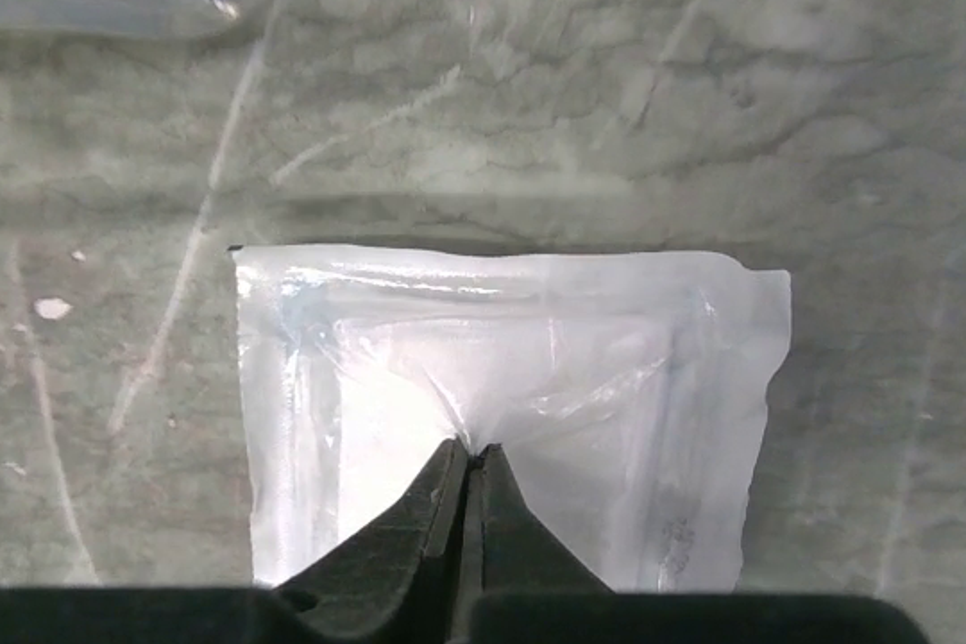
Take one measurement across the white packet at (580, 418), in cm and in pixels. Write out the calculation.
Physical size: about 12.1 cm
Edges: (245, 413), (765, 422)
Apparent size = sqrt((765 - 245)^2 + (422 - 413)^2) = 520 px
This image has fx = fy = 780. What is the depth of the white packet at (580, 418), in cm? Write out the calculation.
Distance from the camera = focal length * physical size / apparent size = 780 * 12.1 / 520 = 18.1 cm
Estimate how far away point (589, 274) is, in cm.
16.6
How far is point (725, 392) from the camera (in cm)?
17.3
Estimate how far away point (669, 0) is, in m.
0.15
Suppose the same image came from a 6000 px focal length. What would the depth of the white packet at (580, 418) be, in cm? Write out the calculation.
Distance from the camera = focal length * physical size / apparent size = 6000 * 12.1 / 520 = 139.6 cm
